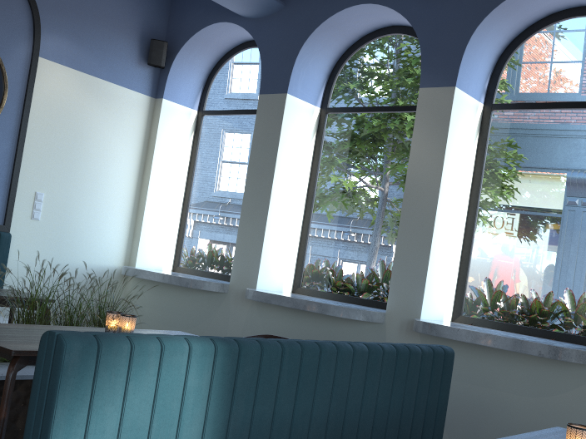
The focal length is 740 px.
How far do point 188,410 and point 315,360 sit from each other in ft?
2.03

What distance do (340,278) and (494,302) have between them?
1.40 m

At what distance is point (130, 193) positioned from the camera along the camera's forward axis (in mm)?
7265

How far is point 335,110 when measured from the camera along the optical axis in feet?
21.5

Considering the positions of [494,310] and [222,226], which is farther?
[222,226]

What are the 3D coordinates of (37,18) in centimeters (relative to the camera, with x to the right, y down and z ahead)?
(-216, -170, 638)

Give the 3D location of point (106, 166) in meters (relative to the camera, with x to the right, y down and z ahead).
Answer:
(-1.76, -0.50, 7.04)

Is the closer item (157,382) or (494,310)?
(157,382)

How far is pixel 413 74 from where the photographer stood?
613 cm

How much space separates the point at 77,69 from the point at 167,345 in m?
5.13

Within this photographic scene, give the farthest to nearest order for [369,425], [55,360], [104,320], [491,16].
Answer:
[491,16], [104,320], [369,425], [55,360]

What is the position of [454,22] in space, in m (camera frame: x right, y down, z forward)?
(1.17, -1.42, 5.38)

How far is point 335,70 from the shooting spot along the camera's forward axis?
664 cm

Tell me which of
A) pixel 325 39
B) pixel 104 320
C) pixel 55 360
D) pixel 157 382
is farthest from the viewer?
pixel 325 39

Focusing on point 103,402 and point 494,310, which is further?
point 494,310

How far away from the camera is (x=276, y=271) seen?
6.39 metres

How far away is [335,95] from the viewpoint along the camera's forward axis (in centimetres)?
662

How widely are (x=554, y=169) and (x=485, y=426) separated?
6.18 ft

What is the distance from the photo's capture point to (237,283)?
6.35m

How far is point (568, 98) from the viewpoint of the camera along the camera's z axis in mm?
5265

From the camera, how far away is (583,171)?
5.11m

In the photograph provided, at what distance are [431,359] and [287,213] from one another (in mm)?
3209

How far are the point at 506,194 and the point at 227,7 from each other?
9.75 ft
